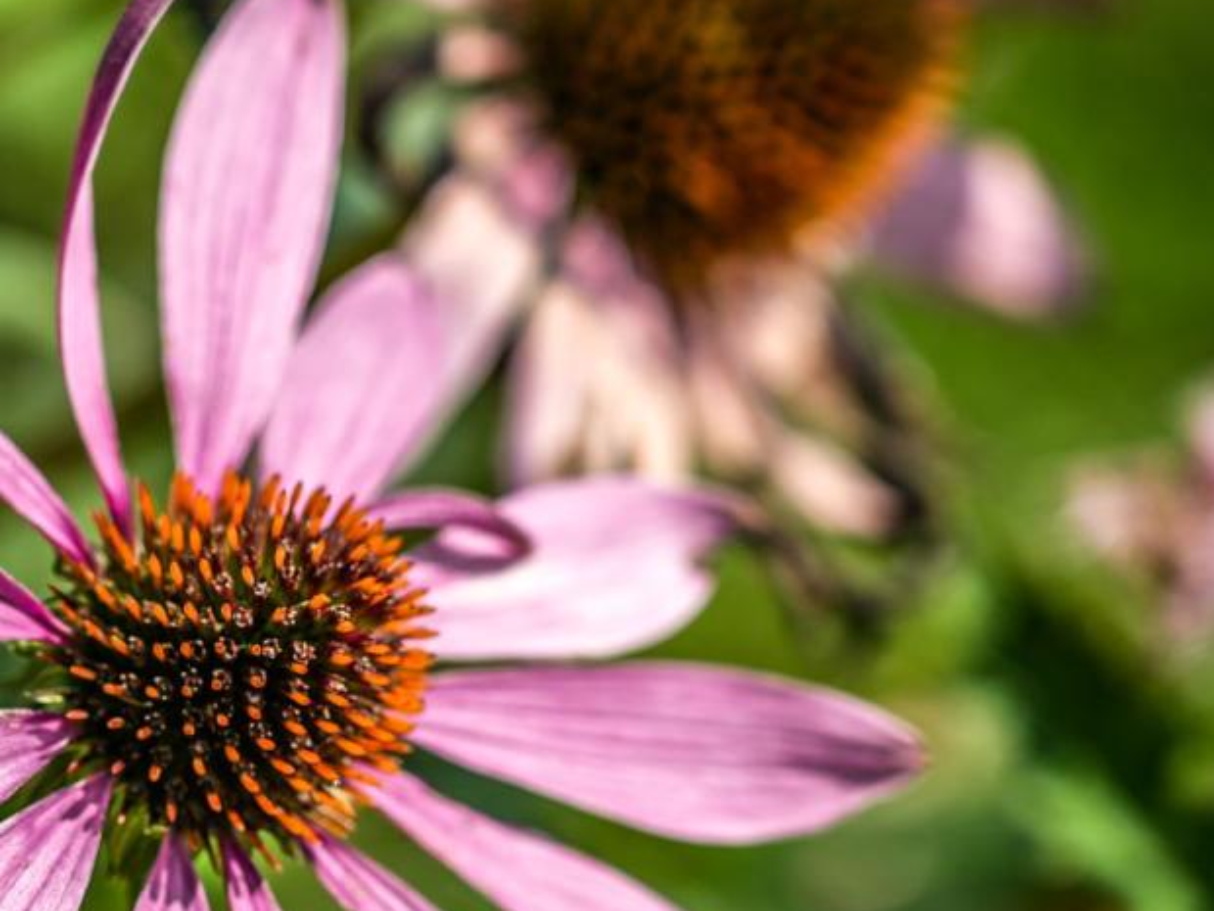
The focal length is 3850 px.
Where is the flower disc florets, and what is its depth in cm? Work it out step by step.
Pixel: (729, 59)
Endpoints: (510, 16), (938, 104)
Span in pixels = sqrt((938 - 510)^2 + (104 - 16)^2) = 437 px
Actual span ≈ 3.5 cm
Depth = focal length * actual span / span in pixels = 3850 * 3.5 / 437 = 30.8 cm
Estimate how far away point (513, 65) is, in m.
0.309
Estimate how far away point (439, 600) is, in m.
0.268
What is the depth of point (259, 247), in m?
0.259
